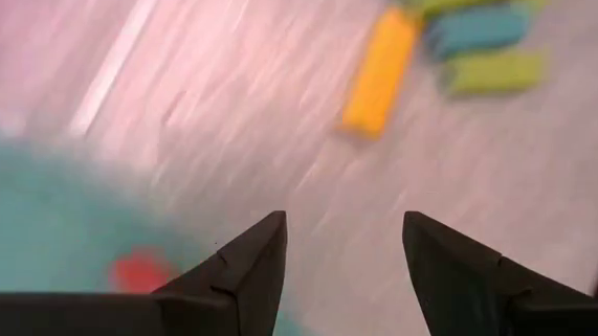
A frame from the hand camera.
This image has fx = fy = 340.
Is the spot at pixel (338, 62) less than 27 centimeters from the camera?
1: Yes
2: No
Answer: 1: Yes
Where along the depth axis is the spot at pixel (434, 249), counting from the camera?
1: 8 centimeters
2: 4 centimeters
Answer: 1: 8 centimeters
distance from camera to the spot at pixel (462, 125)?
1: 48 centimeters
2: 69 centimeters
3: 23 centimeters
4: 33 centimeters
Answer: 3: 23 centimeters
